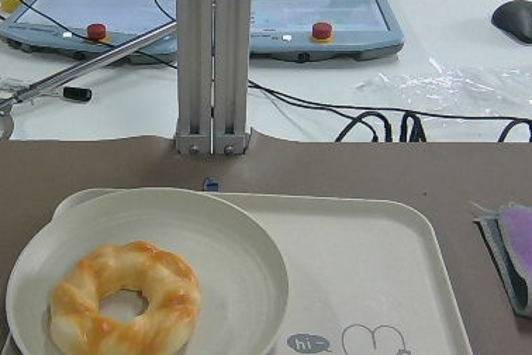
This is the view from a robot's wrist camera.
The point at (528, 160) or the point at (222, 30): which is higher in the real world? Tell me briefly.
It's the point at (222, 30).
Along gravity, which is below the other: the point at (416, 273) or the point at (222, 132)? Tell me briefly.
It's the point at (416, 273).
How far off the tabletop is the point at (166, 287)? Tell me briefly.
Its height is 3.4 cm.
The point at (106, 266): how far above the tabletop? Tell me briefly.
It's 3.3 cm up.
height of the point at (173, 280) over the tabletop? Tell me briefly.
Its height is 3.5 cm.
